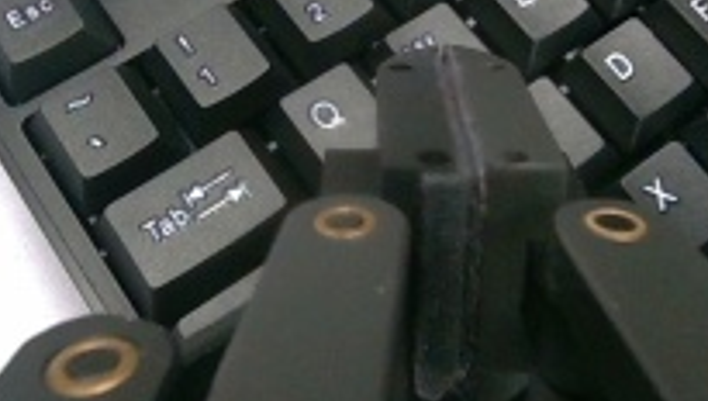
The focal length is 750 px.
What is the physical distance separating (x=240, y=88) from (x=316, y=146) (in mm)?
15

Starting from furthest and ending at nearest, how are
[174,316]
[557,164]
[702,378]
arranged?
[174,316] > [557,164] > [702,378]

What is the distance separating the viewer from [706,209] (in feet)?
0.347

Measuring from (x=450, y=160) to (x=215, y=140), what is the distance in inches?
1.66

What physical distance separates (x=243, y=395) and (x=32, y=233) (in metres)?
0.079

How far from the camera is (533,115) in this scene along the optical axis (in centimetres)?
8.8

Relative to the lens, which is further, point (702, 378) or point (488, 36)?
point (488, 36)

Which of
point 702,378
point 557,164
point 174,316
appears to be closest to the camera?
point 702,378

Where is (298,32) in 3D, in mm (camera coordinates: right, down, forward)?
(-8, -25, 113)

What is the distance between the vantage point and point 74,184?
0.350ft

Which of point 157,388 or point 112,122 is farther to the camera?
point 112,122

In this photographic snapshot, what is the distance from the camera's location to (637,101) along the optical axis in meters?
0.110

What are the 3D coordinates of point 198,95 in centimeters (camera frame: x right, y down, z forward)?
(-2.2, -1.5, 10.9)

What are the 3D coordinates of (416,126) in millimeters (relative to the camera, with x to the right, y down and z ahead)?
(7, -9, 89)

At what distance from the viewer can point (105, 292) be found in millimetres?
103

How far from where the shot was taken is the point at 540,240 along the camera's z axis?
8.1cm

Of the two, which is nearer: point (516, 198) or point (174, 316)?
point (516, 198)

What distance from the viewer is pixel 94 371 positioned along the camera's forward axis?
0.212 feet

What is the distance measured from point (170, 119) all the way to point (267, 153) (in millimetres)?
16

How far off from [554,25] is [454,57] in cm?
2.2

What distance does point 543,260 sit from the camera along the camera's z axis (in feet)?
0.260

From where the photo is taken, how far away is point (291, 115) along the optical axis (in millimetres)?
108
